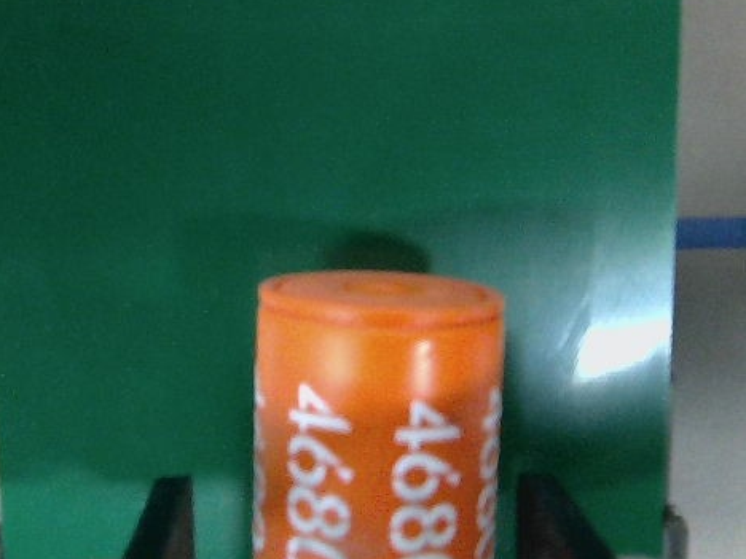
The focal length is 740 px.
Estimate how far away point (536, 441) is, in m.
0.162
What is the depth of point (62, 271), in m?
0.153
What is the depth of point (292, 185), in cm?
15.3
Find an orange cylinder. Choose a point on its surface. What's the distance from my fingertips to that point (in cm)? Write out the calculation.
Where the fingertips would meet: at (360, 501), depth: about 16.0 cm
Orange cylinder: at (380, 443), depth: about 12.5 cm
Ahead = object depth - fingertip depth = 12.5 - 16.0 = -3.5 cm
Right of the fingertips: about 0.1 cm
Down from the fingertips: about -2.3 cm
Total distance = sqrt(ahead^2 + right^2 + down^2) = sqrt((-3.5)^2 + 0.1^2 + (-2.3)^2) = 4.2 cm
